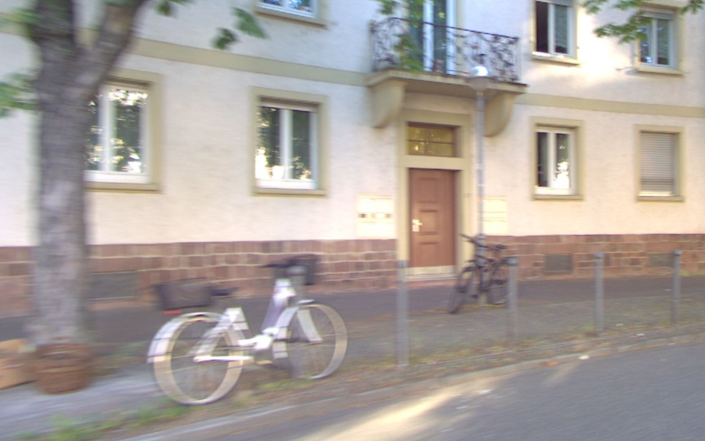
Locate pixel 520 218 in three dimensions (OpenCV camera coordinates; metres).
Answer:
(3.69, -0.04, 13.26)

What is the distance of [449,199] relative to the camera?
42.1 feet

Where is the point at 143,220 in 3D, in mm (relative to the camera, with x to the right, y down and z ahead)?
(-3203, -3, 9678)

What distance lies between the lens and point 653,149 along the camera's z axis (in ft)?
48.0

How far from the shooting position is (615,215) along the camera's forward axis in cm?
1411

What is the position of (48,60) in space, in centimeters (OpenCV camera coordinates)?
(-275, -140, 573)

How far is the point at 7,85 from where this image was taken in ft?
19.9

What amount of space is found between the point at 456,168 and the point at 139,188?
6.40 metres

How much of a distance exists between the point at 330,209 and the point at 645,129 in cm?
837

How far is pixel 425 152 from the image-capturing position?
12.6 meters

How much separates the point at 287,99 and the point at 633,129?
27.7 feet

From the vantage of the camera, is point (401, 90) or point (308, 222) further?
point (401, 90)

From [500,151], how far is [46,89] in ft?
31.0

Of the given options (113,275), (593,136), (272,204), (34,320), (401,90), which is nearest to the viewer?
(34,320)

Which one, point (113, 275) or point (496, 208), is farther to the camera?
point (496, 208)

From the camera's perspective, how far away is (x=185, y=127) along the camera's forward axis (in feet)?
33.0

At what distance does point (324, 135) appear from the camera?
11.3 meters

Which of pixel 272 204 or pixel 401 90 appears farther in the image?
pixel 401 90

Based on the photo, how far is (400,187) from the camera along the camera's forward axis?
12120 mm

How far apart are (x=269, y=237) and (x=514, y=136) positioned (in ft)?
19.4

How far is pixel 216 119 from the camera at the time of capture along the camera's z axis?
1032 centimetres

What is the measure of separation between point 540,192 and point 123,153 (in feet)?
27.8

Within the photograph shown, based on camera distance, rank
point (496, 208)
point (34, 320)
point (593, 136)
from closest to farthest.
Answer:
point (34, 320) → point (496, 208) → point (593, 136)
